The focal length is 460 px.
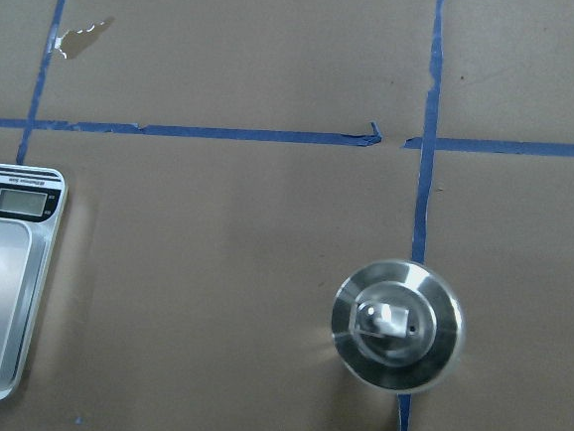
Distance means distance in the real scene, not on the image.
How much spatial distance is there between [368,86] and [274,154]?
98 millimetres

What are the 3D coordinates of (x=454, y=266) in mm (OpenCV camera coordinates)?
(124, 38, 341)

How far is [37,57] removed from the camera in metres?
0.484

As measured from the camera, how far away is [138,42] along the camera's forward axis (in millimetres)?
456

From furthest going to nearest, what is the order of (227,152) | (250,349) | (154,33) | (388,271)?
(154,33) → (227,152) → (250,349) → (388,271)

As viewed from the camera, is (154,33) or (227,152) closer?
(227,152)

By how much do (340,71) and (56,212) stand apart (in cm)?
28.2

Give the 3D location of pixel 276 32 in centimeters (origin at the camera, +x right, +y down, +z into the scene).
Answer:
(-1.0, -16.9, 42.0)

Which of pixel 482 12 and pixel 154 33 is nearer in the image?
pixel 482 12

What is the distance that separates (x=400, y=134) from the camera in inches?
14.63

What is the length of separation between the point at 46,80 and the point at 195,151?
7.71 inches

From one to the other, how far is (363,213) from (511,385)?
15.9cm

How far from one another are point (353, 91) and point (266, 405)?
0.863ft

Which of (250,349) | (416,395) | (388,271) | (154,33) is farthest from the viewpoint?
(154,33)

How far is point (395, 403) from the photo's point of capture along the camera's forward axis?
0.331 metres

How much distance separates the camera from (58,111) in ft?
1.513

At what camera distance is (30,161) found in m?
0.456

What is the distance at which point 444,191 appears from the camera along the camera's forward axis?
35.4cm

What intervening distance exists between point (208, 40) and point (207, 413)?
332 mm

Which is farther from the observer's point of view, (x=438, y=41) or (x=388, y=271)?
(x=438, y=41)

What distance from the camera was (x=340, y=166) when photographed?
37.8 cm

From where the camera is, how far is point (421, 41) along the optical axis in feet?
1.261

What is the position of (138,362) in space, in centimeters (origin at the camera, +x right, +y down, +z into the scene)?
(-12.4, 12.3, 38.4)
